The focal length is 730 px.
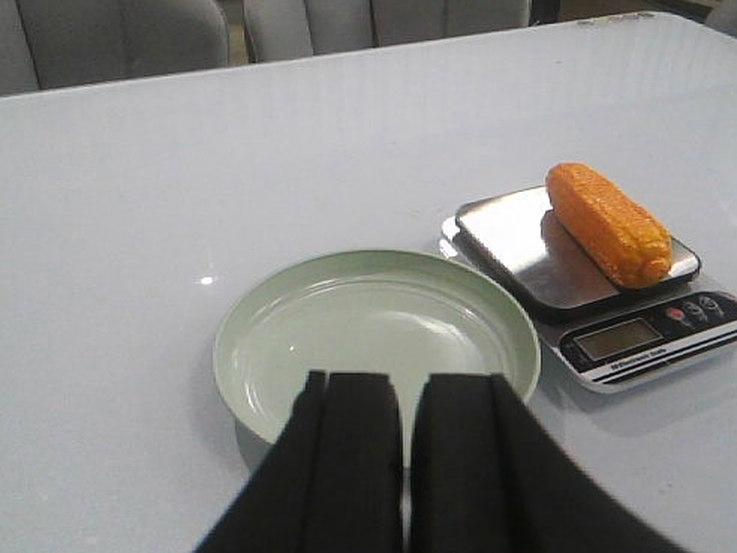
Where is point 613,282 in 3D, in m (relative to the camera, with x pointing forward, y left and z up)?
(0.485, -0.164, -0.004)

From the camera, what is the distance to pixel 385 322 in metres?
0.499

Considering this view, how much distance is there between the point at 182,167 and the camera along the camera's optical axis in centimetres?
69.6

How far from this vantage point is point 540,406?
44.6cm

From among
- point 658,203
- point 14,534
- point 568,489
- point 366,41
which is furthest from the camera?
point 366,41

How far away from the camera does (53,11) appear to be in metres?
1.051

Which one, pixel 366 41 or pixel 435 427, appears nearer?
pixel 435 427

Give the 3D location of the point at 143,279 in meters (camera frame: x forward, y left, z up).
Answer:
(0.553, 0.166, -0.002)

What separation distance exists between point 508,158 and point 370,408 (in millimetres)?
638

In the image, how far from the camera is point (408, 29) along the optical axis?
1.250m

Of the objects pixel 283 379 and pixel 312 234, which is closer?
pixel 283 379

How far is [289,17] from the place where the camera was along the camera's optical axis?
1.136m

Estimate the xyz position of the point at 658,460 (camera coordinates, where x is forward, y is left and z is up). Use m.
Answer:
(0.413, -0.164, -0.104)

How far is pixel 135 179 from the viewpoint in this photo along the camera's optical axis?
67.8 cm

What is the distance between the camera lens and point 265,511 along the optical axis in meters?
0.083

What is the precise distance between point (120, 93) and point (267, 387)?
52.3 centimetres

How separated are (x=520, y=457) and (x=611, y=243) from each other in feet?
1.335

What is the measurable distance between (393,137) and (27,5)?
2.047 feet

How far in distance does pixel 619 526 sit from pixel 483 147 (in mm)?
677

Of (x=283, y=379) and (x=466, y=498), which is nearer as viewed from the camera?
(x=466, y=498)

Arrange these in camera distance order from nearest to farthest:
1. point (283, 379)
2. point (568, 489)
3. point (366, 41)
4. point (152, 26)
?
1. point (568, 489)
2. point (283, 379)
3. point (152, 26)
4. point (366, 41)

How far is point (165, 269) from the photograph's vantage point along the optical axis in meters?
0.564

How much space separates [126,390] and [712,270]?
432mm
